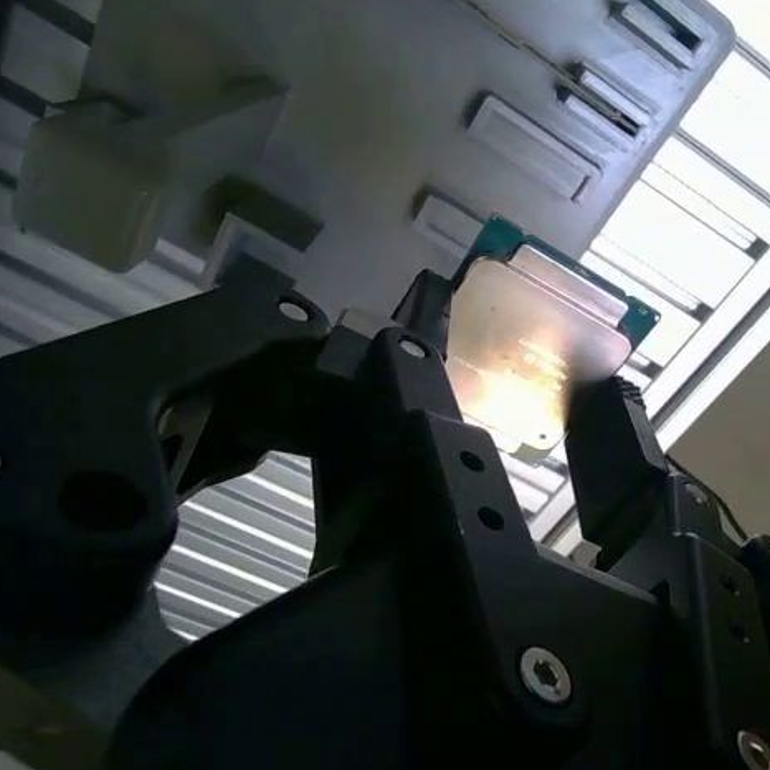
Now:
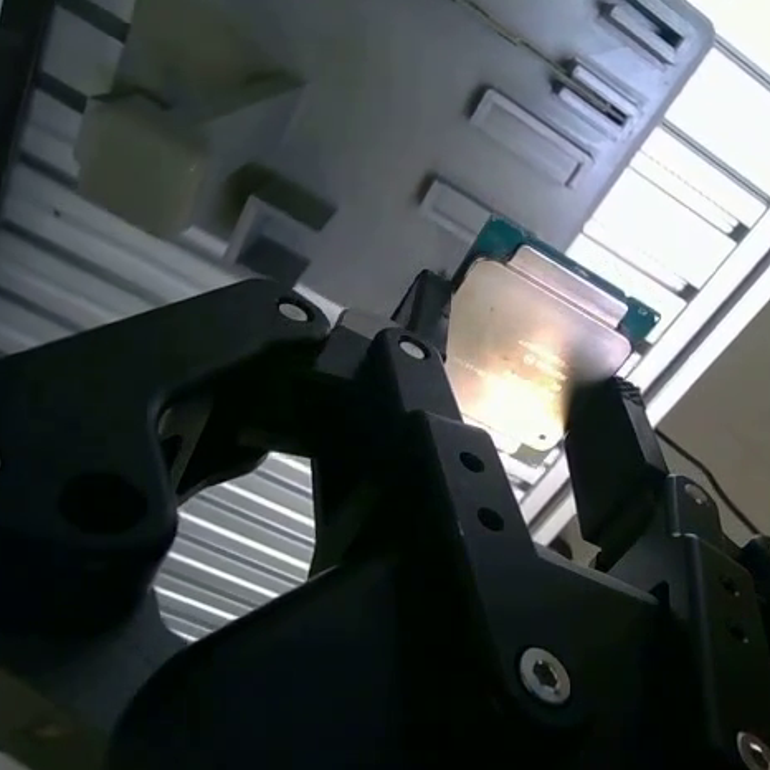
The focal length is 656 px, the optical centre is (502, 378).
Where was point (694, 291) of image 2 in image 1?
[709, 311]
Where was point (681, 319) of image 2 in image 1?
[694, 340]
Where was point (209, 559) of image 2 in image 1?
[193, 589]
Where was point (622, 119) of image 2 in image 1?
[633, 129]
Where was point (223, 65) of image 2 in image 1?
[199, 69]
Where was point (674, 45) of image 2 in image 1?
[692, 48]
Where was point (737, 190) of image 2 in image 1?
[757, 204]
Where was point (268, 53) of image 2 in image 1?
[247, 57]
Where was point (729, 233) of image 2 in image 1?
[747, 250]
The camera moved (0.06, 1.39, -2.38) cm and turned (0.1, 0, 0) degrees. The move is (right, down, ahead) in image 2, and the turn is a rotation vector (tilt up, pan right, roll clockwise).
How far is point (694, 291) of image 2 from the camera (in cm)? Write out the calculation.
Match in image 1: (709, 311)
Lens distortion: small
Without the rotation = (709, 311) rotated by (-0.1, 0, 0) degrees = (709, 312)
Shift in y = 312 - 291 = 21 px
Pixels from centre = 312 - 378 = -66 px
Depth = (focal length × move down - pixels from centre × move ahead) / shift = (656 × 1.39 - (-66) × (-2.38)) / 21 = (911.84 - 157.08) / 21 = 754.76 / 21 = 35.9 cm
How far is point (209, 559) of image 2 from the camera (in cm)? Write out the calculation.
Match in image 1: (193, 589)
Lens distortion: small
Without the rotation = (193, 589) rotated by (-0.1, 0, 0) degrees = (193, 590)
Shift in y = 590 - 559 = 31 px
Pixels from centre = 590 - 378 = 212 px
Depth = (focal length × move down - pixels from centre × move ahead) / shift = (656 × 1.39 - 212 × (-2.38)) / 31 = (911.84 - (-504.56)) / 31 = 1416.4 / 31 = 45.7 cm
